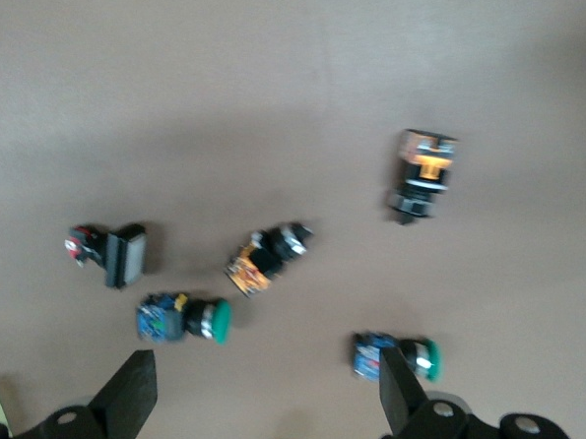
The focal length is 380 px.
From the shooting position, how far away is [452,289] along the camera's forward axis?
0.358m

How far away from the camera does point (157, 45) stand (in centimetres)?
29.1

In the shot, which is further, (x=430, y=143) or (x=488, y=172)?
(x=488, y=172)

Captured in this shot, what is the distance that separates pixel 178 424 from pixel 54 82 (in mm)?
352

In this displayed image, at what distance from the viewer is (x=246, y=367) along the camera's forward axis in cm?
38.3

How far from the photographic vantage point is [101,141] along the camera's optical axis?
0.313m

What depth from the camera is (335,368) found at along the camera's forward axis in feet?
1.261

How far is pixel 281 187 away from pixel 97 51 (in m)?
0.178

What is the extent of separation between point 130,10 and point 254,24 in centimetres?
9.4

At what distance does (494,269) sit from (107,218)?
0.354 meters

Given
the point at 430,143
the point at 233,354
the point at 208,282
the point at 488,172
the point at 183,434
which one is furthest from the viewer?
the point at 183,434

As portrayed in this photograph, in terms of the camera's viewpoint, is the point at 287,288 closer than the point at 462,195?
No

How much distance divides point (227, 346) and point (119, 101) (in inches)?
9.58

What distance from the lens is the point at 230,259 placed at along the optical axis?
0.347 metres

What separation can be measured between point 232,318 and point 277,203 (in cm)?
12.2

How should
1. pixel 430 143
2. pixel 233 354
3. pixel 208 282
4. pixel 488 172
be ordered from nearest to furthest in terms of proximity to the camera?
pixel 430 143 → pixel 488 172 → pixel 208 282 → pixel 233 354

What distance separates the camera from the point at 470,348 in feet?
1.244

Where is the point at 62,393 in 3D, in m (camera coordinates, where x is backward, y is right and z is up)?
(-0.391, -0.238, -0.180)

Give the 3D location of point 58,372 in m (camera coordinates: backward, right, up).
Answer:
(-0.384, -0.237, -0.155)

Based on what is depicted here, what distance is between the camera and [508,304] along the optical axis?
14.33 inches

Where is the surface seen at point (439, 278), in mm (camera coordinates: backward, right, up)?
(-354, 137, -55)

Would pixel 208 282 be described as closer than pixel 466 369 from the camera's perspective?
Yes

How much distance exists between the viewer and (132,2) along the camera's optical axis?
28.2 cm
